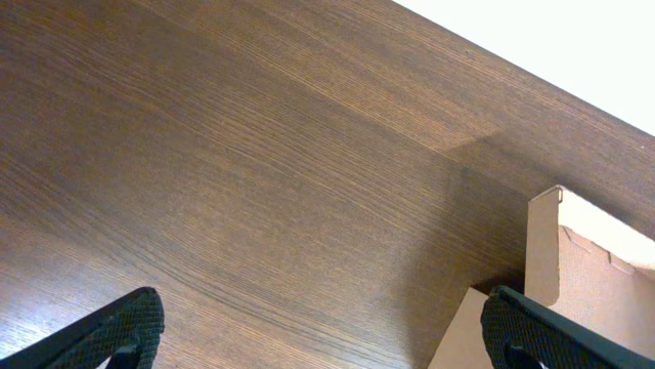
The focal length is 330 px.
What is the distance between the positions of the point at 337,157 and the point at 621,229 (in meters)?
0.32

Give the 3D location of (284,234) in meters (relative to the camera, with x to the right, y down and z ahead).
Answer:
(-0.053, 0.056, 0.385)

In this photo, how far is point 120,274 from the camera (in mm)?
368

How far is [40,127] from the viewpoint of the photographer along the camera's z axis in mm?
368

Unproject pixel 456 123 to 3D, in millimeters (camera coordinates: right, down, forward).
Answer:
(158, -76, 410)

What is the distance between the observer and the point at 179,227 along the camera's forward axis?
1.233ft

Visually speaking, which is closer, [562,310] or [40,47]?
[562,310]

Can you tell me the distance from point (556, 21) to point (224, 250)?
16.90 inches

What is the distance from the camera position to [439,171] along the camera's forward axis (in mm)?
405

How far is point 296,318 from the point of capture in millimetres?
382

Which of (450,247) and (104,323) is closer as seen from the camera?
(104,323)

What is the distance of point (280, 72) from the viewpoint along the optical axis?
0.40 meters

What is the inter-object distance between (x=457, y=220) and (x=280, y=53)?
0.29 m

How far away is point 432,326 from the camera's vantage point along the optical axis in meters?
0.40

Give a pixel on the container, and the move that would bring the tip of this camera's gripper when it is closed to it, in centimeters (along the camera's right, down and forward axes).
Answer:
(541, 255), offset (20.6, 3.4, 22.3)

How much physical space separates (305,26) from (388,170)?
0.659ft

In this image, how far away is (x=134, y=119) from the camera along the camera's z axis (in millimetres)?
377
